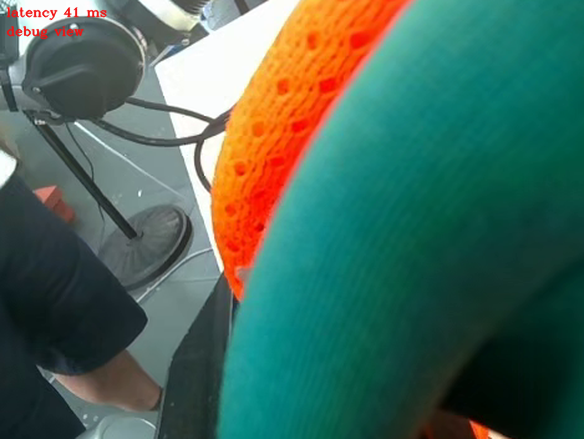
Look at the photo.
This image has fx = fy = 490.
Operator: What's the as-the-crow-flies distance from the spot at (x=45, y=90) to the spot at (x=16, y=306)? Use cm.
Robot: 42.3 centimetres
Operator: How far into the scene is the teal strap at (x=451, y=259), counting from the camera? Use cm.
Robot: 5.7 centimetres
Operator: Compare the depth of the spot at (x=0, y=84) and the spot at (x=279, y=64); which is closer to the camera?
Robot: the spot at (x=279, y=64)
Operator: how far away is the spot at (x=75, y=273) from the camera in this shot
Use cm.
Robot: 65.8 centimetres
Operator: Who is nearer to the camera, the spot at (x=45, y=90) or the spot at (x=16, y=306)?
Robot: the spot at (x=45, y=90)
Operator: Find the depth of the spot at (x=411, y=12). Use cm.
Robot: 5.1 centimetres
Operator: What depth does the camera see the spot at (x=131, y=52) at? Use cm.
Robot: 27.5 centimetres
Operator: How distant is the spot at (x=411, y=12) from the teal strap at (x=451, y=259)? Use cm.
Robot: 2.7 centimetres
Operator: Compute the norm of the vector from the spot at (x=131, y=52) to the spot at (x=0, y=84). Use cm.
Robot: 8.0 centimetres
